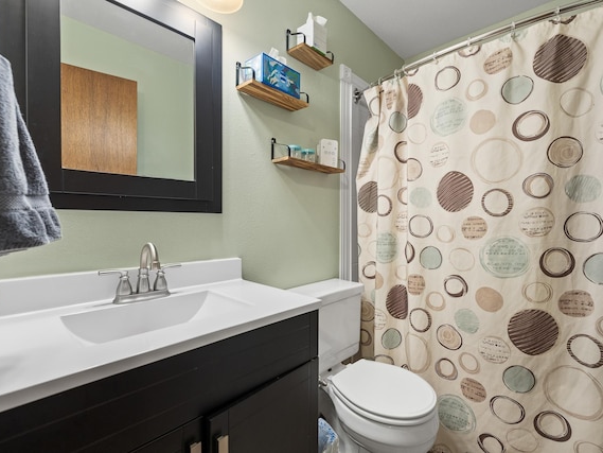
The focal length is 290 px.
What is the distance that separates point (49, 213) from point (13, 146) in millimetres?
122

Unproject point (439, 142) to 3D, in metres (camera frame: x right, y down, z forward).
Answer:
(0.68, -0.41, 1.39)

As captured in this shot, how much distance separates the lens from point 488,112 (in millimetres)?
1249

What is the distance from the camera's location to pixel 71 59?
0.89 meters

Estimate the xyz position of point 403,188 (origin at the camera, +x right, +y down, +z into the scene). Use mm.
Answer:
(564, -209, 1569)

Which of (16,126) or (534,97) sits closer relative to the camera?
(16,126)

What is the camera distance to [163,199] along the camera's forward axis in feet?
3.44

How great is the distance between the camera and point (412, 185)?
1.49 metres

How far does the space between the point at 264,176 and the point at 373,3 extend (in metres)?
1.30

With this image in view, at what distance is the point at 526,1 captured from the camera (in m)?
1.65

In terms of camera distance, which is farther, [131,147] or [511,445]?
[511,445]

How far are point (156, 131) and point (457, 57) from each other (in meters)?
1.37

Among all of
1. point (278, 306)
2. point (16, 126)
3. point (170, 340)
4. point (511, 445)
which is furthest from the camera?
point (511, 445)

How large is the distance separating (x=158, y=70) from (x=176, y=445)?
1123mm

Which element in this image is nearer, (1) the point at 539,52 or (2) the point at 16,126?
(2) the point at 16,126

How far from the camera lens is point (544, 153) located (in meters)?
1.13

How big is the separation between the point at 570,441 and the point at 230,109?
1.91m

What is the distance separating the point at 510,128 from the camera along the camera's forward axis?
120cm

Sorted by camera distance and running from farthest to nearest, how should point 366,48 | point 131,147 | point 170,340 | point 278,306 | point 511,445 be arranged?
point 366,48 → point 511,445 → point 131,147 → point 278,306 → point 170,340

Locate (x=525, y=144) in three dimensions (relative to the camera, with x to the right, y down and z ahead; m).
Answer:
(0.94, -0.34, 1.17)

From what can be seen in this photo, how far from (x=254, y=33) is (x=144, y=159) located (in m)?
0.76

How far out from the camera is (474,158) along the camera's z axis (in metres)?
1.28

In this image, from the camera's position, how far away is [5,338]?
641mm
